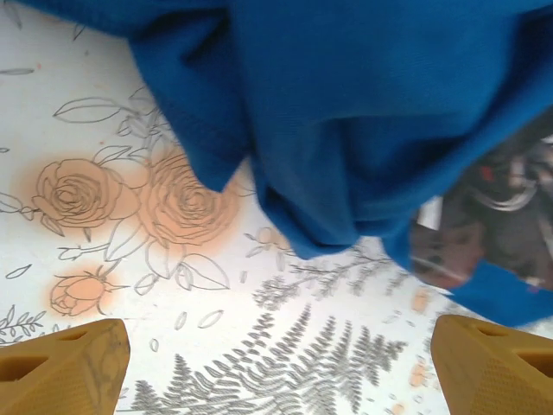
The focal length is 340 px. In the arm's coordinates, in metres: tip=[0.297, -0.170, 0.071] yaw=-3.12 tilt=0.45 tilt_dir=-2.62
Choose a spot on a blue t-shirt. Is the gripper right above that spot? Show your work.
Blue t-shirt: pixel (359, 105)
Spot straight below the gripper: (222, 256)
Error right in the picture ≈ 0.021 m
Error up in the picture ≈ 0.061 m
Picture right, in the arm's axes = (cos(yaw), sin(yaw)) = (cos(-3.12), sin(-3.12)) = (-1.000, -0.022)
Picture up, in the arm's axes = (-sin(yaw), cos(yaw)) = (0.022, -1.000)
Move = error right × picture right + error up × picture up = 0.021 × (-1.000, -0.022) + 0.061 × (0.022, -1.000) = (-0.020, -0.061) m
Goal = tip + move = (0.297, -0.170) + (-0.020, -0.061) = (0.277, -0.231) m
Distance to move = √((-0.020)² + (-0.061)²) = 0.064 m
Lined up (within 0.02 m)? 0.064 ≥ 0.02, so no
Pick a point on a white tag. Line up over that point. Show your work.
White tag: pixel (430, 211)
Spot straight below the gripper: (222, 256)
Error right in the picture ≈ 0.080 m
Error up in the picture ≈ 0.020 m
Picture right, in the arm's axes = (cos(yaw), sin(yaw)) = (cos(-3.12), sin(-3.12)) = (-1.000, -0.022)
Picture up, in the arm's axes = (-sin(yaw), cos(yaw)) = (0.022, -1.000)
Move = error right × picture right + error up × picture up = 0.080 × (-1.000, -0.022) + 0.020 × (0.022, -1.000) = (-0.080, -0.022) m
Goal = tip + move = (0.297, -0.170) + (-0.080, -0.022) = (0.217, -0.192) m
Distance to move = √((-0.080)² + (-0.022)²) = 0.083 m
Lined up before the move (within 0.02 m)? 0.083 ≥ 0.02, so no
